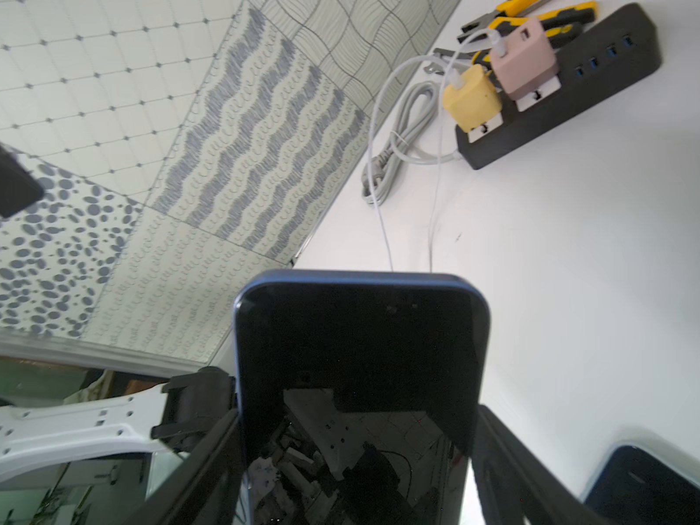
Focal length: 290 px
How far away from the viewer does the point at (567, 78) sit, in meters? From the viewpoint of this photo, the point at (567, 78) is 0.247 meters away.
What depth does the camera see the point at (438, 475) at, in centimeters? The point at (438, 475) lies at roughly 9.1 centimeters from the camera.
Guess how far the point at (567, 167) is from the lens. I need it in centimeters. The point at (567, 167) sits 25.4 centimeters from the camera.
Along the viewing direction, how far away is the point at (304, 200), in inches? The camera sees the point at (304, 200) at a depth of 24.8 inches.
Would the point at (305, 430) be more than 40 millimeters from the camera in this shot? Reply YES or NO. YES.
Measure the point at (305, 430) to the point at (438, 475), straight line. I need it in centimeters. The point at (438, 475) lies at a distance from the point at (305, 430) of about 4.3 centimeters.
